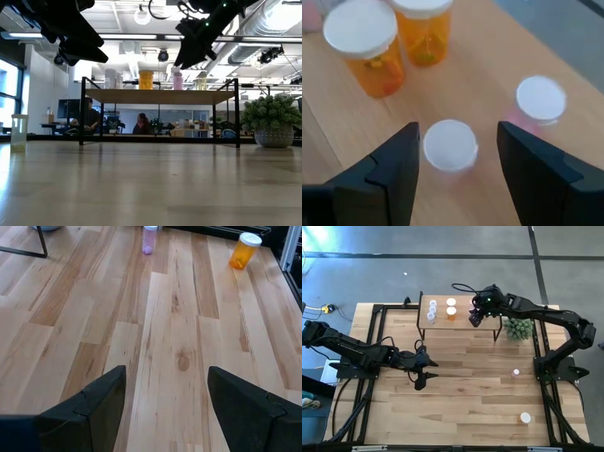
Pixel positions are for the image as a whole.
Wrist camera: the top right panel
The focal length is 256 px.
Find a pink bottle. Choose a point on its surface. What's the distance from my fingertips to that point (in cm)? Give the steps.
Where the fingertips would meet: at (463, 133), depth: about 10.9 cm
Pink bottle: at (450, 145), depth: about 12.5 cm
Ahead = object depth - fingertip depth = 12.5 - 10.9 = 1.6 cm
Right of the fingertips: about -0.5 cm
Down from the fingertips: about 0.9 cm
Total distance = sqrt(ahead^2 + right^2 + down^2) = sqrt(1.6^2 + (-0.5)^2 + 0.9^2) = 1.9 cm
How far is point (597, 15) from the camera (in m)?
1.52
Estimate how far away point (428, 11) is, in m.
0.16
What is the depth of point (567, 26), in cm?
148.1
